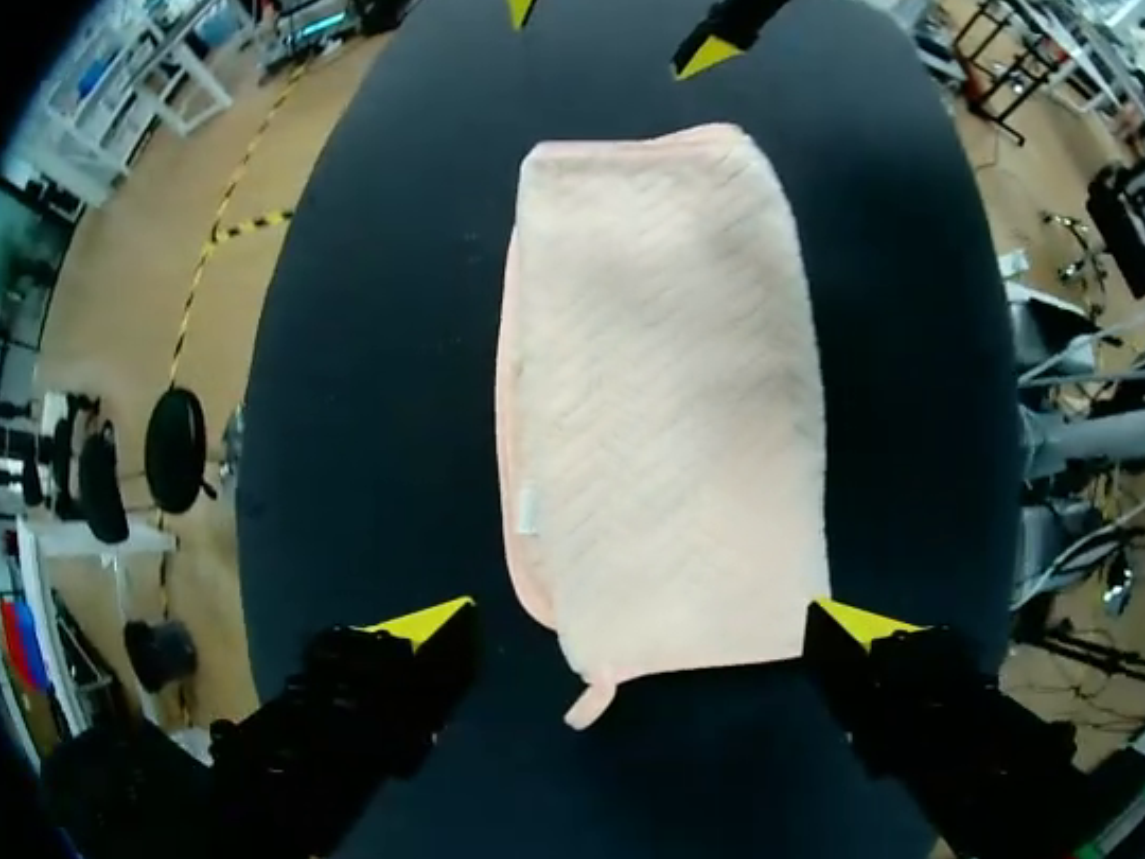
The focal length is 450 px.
The camera is separated from the towel by 25.2 centimetres.
The width across the towel works out to 19.9 centimetres.
